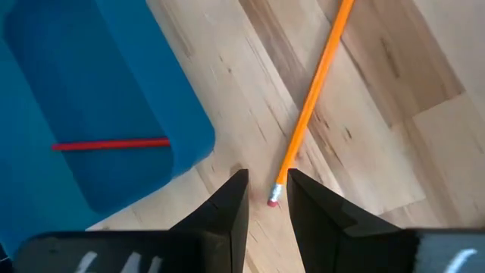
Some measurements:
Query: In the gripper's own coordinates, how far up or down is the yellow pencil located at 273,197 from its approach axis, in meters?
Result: Move the gripper 0.049 meters down.
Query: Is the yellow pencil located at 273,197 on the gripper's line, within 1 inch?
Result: No.
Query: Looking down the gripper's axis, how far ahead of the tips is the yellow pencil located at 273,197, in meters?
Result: About 0.057 meters along the axis.
